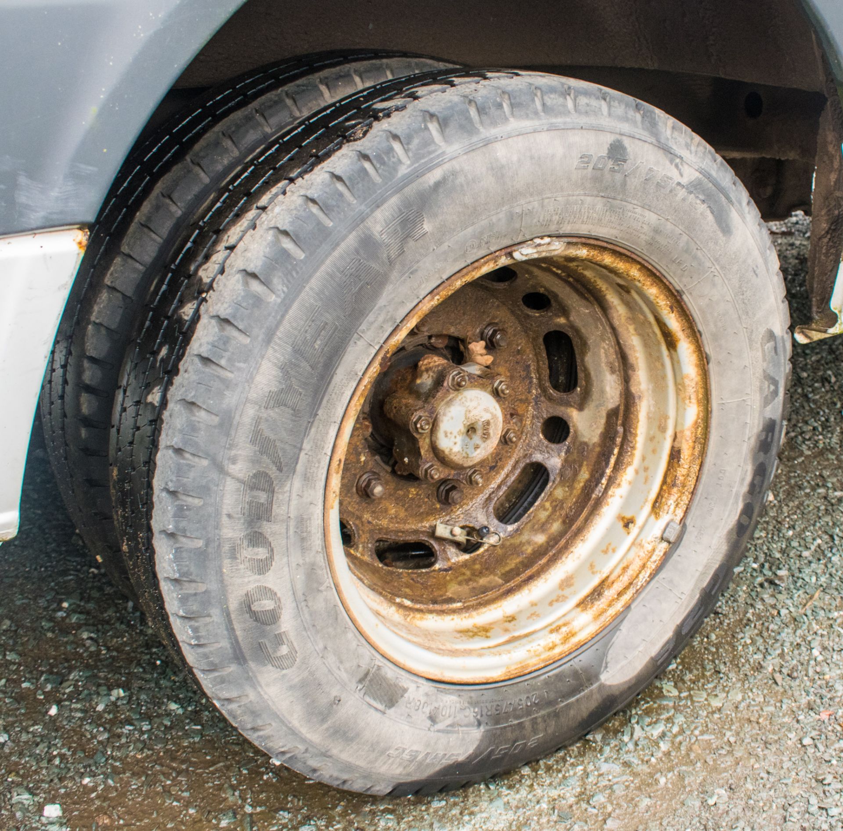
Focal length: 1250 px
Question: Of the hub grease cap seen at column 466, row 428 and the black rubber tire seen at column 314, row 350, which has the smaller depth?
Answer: The black rubber tire.

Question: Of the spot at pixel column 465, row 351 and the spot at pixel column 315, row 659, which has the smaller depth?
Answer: The spot at pixel column 315, row 659.

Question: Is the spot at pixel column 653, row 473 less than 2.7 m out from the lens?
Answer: Yes.

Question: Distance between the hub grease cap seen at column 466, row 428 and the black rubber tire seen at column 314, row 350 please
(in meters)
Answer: About 0.29 m.

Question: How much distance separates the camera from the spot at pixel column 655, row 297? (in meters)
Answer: About 1.30 m.

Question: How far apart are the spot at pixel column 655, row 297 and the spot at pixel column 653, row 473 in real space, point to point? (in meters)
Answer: About 0.22 m.

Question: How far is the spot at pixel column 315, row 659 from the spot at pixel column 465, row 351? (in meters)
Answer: About 0.42 m.

